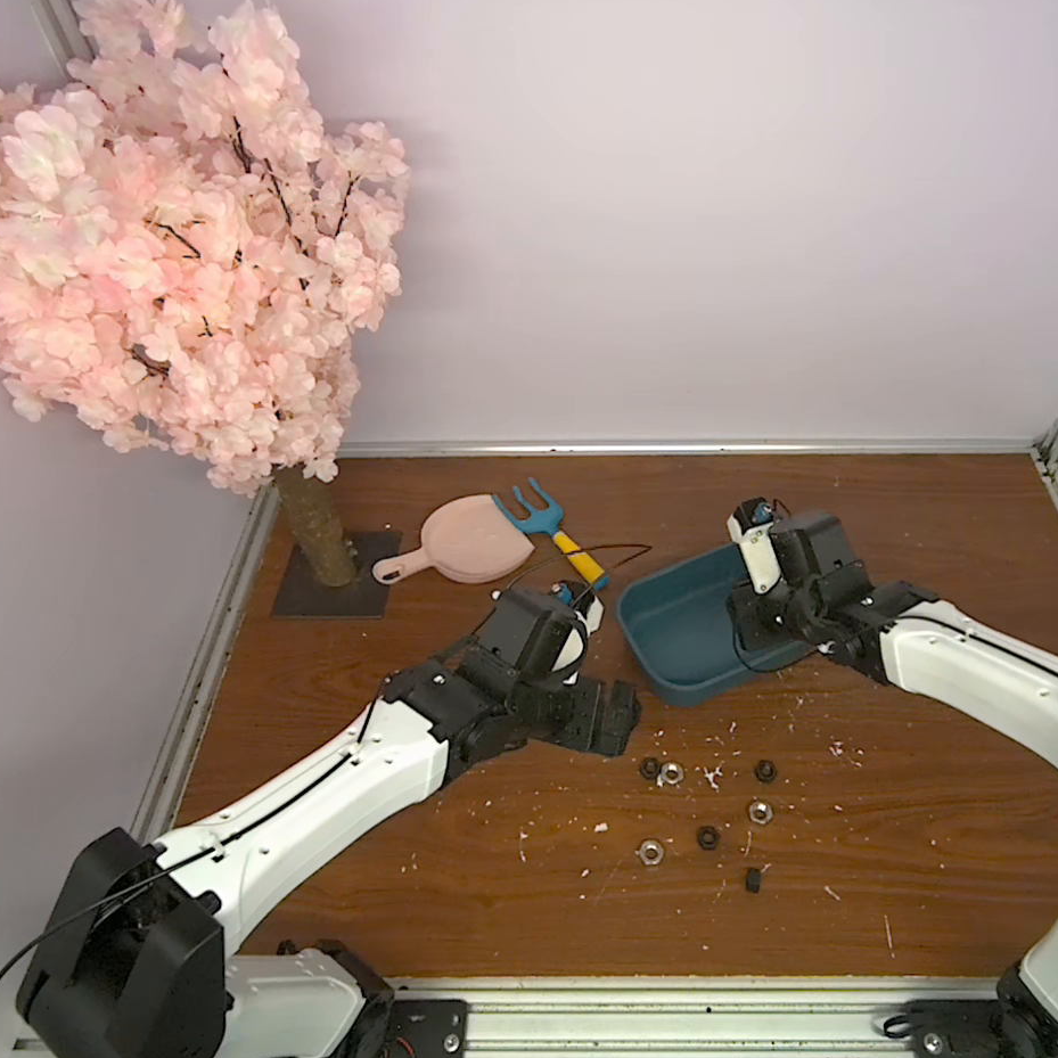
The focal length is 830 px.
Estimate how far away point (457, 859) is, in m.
0.86
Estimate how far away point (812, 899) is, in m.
0.83
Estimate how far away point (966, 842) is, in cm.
86.8
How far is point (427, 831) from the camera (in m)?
0.88
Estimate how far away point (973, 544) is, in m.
1.13
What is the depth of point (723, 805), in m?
0.89
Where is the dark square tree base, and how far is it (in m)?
(366, 595), 1.073 m
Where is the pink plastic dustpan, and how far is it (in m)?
(466, 539), 1.135 m
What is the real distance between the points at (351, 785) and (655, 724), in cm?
49.7
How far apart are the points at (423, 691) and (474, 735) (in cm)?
4.9
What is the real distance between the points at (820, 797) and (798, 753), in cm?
5.6
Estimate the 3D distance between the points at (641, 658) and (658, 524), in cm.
26.3
